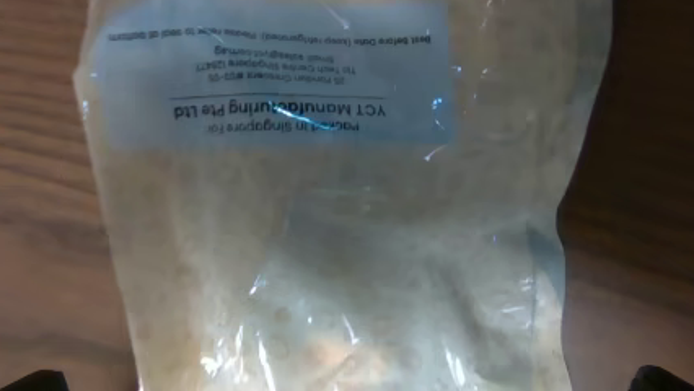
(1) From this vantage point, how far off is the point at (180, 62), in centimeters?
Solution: Somewhere near 11.5 cm.
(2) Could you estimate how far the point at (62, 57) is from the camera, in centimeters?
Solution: Roughly 16.7 cm from the viewpoint.
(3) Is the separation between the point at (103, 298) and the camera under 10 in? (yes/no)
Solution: yes
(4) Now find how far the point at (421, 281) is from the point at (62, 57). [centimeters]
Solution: Straight line: 13.2 cm.
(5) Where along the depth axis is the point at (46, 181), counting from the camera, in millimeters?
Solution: The point at (46, 181) sits about 172 mm away.
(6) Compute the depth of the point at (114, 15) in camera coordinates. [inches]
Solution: About 4.7 in.
